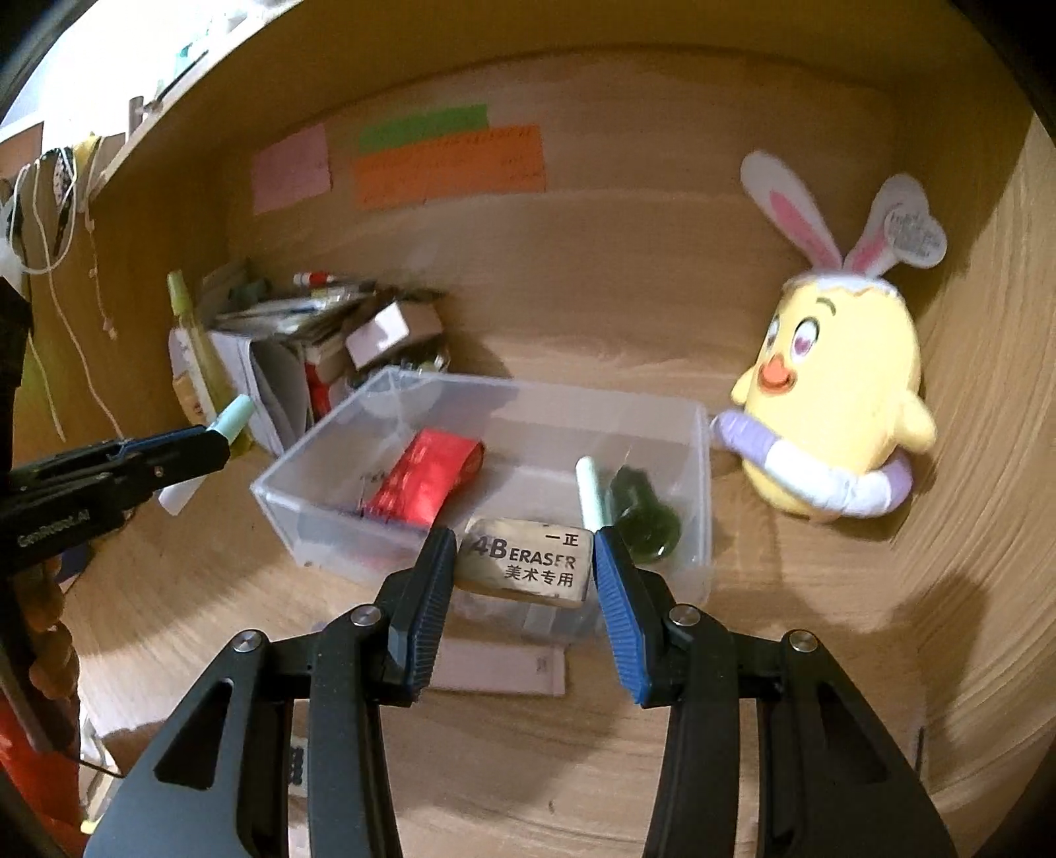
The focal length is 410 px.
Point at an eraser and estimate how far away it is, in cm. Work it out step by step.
Location: (524, 561)
Edge pixels: (518, 600), (530, 521)
Span in the image = √((530 - 518)² + (600 - 521)²) = 80 px
True span ≈ 2.4 cm
Depth = focal length × true span / span in the image = 410 × 2.4 / 80 = 12.3 cm
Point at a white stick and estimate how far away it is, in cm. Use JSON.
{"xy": [587, 488], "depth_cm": 29.0}
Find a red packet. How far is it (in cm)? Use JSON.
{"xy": [426, 481], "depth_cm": 29.9}
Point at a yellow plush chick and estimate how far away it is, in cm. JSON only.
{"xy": [835, 410], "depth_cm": 19.1}
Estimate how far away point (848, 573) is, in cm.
20.9
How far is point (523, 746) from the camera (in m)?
0.16
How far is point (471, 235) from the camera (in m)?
0.36
